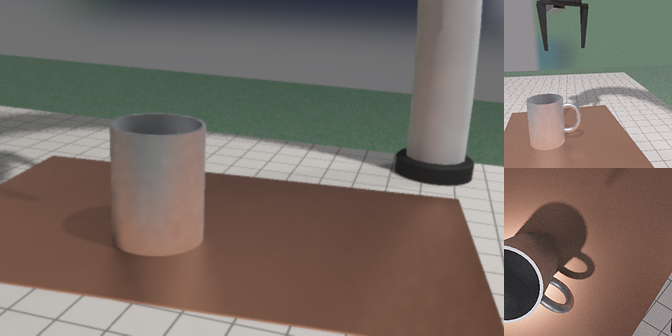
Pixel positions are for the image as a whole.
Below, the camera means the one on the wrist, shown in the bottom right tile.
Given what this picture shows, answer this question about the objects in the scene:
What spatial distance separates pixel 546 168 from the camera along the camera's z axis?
0.26 metres

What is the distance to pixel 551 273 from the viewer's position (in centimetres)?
23.3

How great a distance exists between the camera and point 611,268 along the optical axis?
0.29 meters

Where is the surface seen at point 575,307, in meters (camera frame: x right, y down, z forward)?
(-0.018, 0.082, 0.304)

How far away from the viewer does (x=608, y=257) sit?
287 millimetres

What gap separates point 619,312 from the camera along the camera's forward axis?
1.000 ft

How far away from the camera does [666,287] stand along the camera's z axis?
0.977 ft

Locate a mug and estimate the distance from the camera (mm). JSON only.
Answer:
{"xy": [513, 278], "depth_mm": 287}

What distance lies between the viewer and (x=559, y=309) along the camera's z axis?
0.700 ft

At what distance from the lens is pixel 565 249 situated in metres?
0.28
